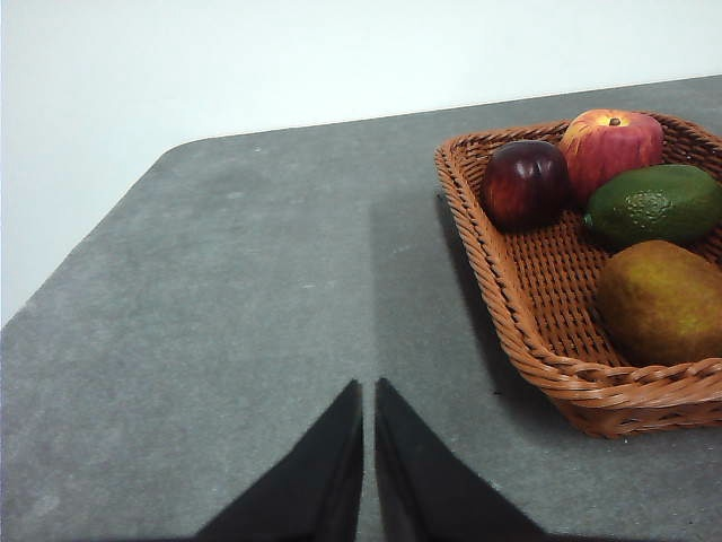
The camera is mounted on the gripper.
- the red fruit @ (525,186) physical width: 6.1cm
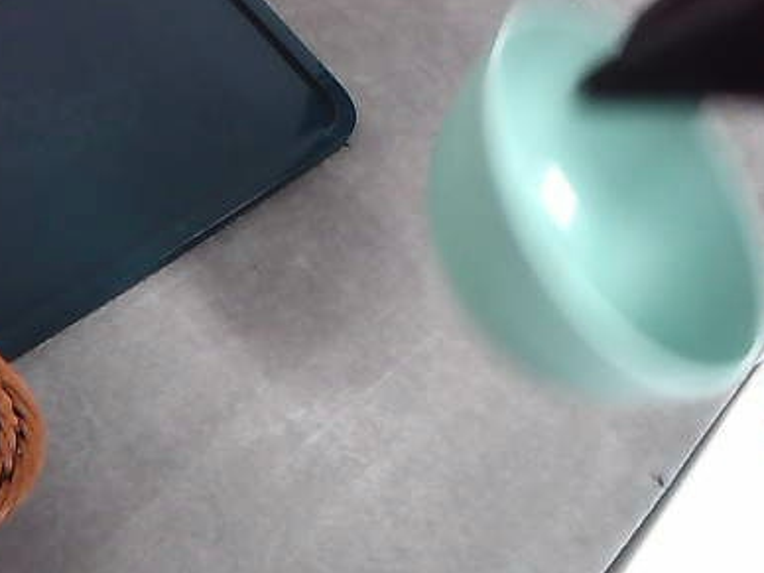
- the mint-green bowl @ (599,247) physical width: 12.9cm
